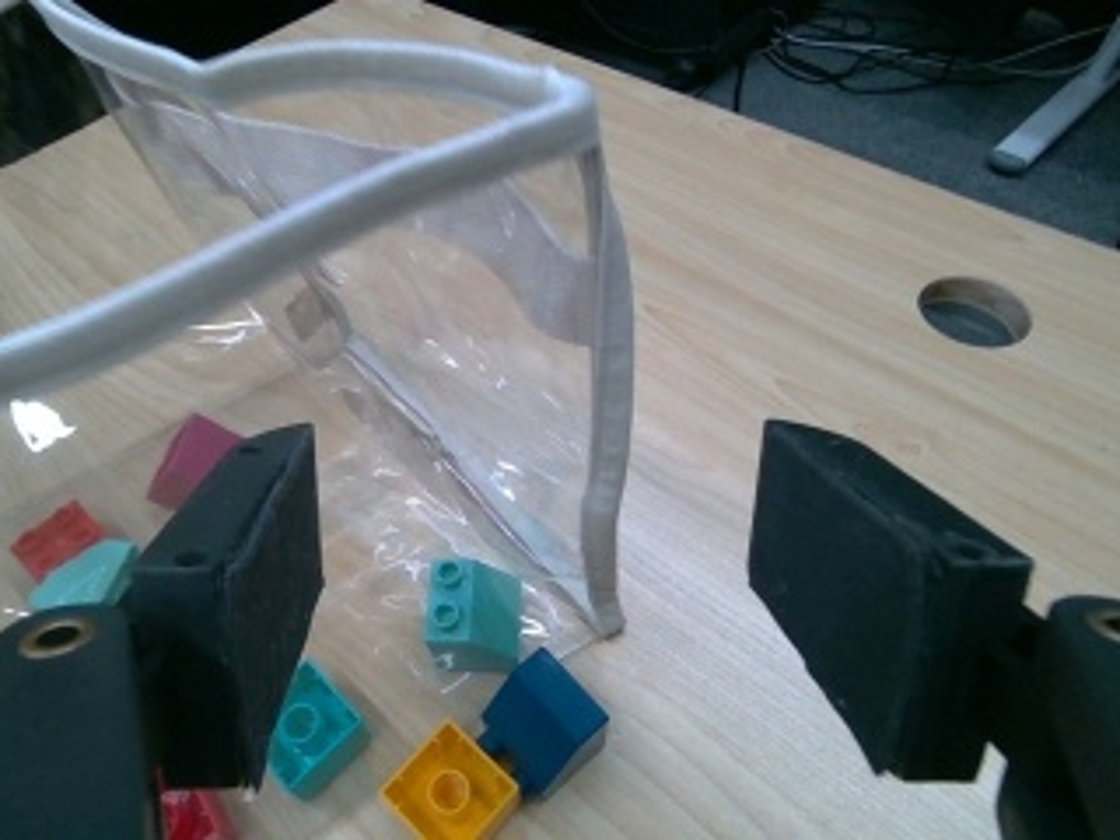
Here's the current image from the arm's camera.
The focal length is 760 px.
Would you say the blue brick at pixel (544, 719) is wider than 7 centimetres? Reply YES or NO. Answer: NO
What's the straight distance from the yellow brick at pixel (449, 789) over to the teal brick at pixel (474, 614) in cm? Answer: 5.5
